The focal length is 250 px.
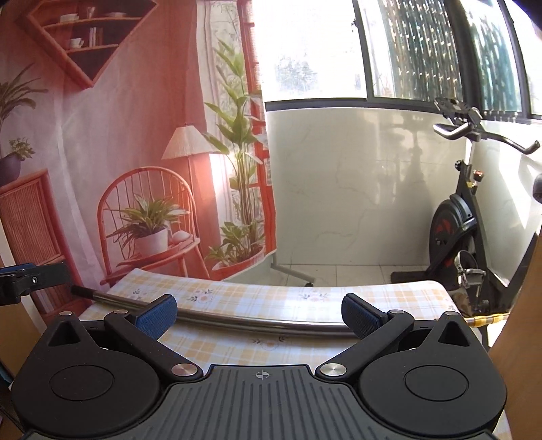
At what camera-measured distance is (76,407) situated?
0.035 meters

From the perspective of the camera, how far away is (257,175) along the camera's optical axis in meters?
1.250

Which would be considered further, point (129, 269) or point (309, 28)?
point (309, 28)

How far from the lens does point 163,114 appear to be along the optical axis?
0.819 meters

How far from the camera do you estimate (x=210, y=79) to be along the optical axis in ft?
3.022

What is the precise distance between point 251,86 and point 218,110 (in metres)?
0.254

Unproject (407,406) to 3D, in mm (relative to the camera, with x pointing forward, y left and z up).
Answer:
(38, -32, -36)

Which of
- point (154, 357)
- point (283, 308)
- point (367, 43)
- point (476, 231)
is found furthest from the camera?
point (367, 43)

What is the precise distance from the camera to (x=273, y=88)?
1.370 meters

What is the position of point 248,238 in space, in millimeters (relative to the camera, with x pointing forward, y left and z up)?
(1287, 53, -6)

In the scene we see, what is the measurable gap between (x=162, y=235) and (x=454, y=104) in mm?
1459

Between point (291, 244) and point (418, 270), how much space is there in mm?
862

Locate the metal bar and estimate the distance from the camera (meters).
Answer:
[236,320], 0.485 meters

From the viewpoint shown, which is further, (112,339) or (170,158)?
(170,158)

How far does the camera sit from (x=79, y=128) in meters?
0.608

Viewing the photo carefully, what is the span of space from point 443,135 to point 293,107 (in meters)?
0.873

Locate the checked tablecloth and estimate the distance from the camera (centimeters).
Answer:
[305, 297], 57.5 centimeters

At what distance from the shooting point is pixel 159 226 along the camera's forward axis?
3.010ft

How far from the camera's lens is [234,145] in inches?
43.58
